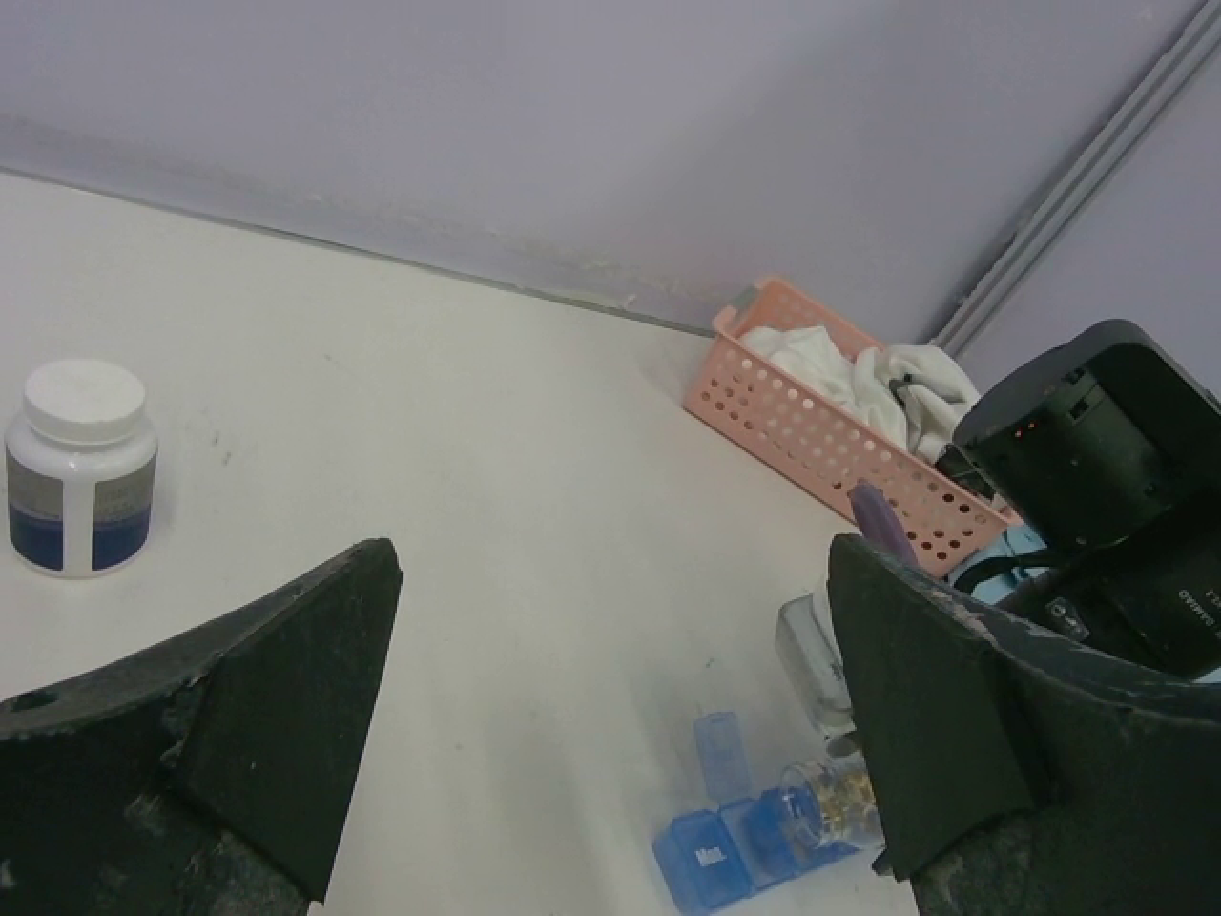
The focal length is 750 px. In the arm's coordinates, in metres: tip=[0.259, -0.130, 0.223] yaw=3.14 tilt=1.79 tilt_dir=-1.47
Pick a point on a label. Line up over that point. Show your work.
Label: pixel (124, 497)
Going straight down, the gripper lands: below the picture
Offset right in the picture ≈ -0.146 m
Offset up in the picture ≈ 0.127 m
Picture right, in the arm's axes = (cos(yaw), sin(yaw)) = (cos(3.14), sin(3.14)) = (-1.000, 0.002)
Picture up, in the arm's axes = (-sin(yaw), cos(yaw)) = (-0.002, -1.000)
Move = offset right × picture right + offset up × picture up = -0.146 × (-1.000, 0.002) + 0.127 × (-0.002, -1.000) = (0.146, -0.127) m
Target = tip + move = (0.259, -0.130) + (0.146, -0.127) = (0.405, -0.257) m
Length of the move = √(0.146² + (-0.127)²) = 0.194 m
Already lined up (within 0.02 m)? 0.194 ≥ 0.02, so no
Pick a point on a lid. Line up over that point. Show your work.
Lid: pixel (82, 401)
Going straight down, the gripper lands: below the picture
Offset right in the picture ≈ -0.166 m
Offset up in the picture ≈ 0.132 m
Picture right, in the arm's axes = (cos(yaw), sin(yaw)) = (cos(3.14), sin(3.14)) = (-1.000, 0.002)
Picture up, in the arm's axes = (-sin(yaw), cos(yaw)) = (-0.002, -1.000)
Move = offset right × picture right + offset up × picture up = -0.166 × (-1.000, 0.002) + 0.132 × (-0.002, -1.000) = (0.166, -0.132) m
Target = tip + move = (0.259, -0.130) + (0.166, -0.132) = (0.425, -0.262) m
Length of the move = √(0.166² + (-0.132)²) = 0.212 m
Already lined up (within 0.02 m)? 0.212 ≥ 0.02, so no
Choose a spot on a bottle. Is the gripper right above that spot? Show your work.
Bottle: pixel (82, 439)
Going straight down, the gripper lands: below the picture
Offset right in the picture ≈ -0.160 m
Offset up in the picture ≈ 0.122 m
Picture right, in the arm's axes = (cos(yaw), sin(yaw)) = (cos(3.14), sin(3.14)) = (-1.000, 0.002)
Picture up, in the arm's axes = (-sin(yaw), cos(yaw)) = (-0.002, -1.000)
Move = offset right × picture right + offset up × picture up = -0.160 × (-1.000, 0.002) + 0.122 × (-0.002, -1.000) = (0.160, -0.122) m
Target = tip + move = (0.259, -0.130) + (0.160, -0.122) = (0.419, -0.252) m
Length of the move = √(0.160² + (-0.122)²) = 0.201 m
Lined up (within 0.02 m)? 0.201 ≥ 0.02, so no
